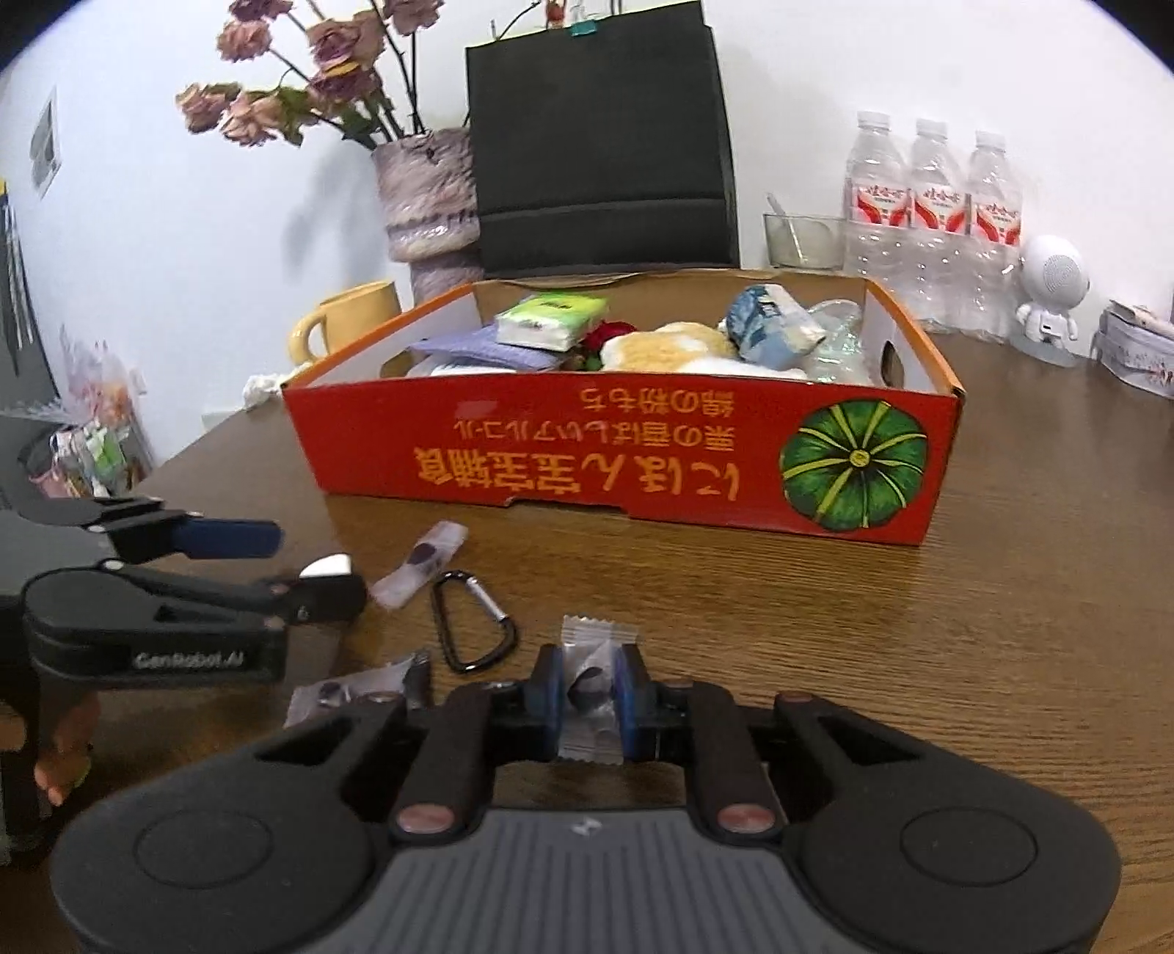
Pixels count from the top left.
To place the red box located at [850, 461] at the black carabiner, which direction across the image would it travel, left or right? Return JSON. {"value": "left"}
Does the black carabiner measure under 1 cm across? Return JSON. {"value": false}
